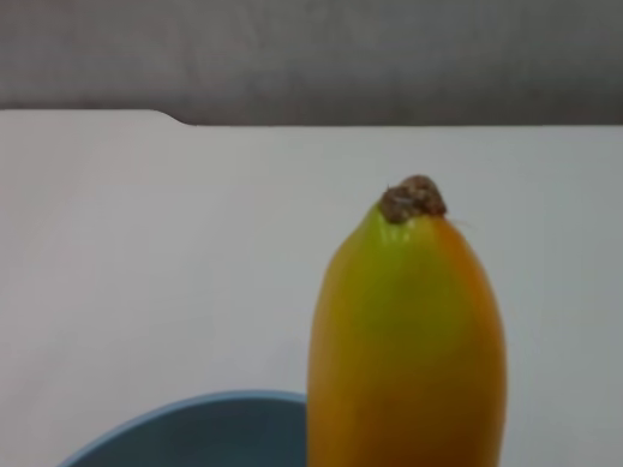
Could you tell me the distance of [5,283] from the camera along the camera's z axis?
1.416 ft

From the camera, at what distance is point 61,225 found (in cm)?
47.2

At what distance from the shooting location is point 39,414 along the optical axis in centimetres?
34.1

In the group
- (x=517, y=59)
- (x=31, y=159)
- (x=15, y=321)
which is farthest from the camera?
(x=31, y=159)

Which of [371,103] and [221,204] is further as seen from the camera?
[371,103]

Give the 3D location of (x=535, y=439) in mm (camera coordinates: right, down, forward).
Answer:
(87, 80, 281)

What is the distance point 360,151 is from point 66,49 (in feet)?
0.877

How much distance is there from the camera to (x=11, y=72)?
2.034 feet

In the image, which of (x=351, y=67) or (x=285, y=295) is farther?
(x=351, y=67)

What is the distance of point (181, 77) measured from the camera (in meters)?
0.570

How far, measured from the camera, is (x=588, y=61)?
1.525 ft

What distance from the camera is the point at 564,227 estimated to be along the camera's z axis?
0.379 m

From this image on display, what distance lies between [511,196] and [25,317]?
0.277 metres

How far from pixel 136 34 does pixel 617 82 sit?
0.343 metres

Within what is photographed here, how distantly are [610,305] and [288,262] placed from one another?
16.4 centimetres

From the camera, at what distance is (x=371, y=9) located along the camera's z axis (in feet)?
1.590

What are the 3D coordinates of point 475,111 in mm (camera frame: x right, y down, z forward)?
(115, -86, 511)

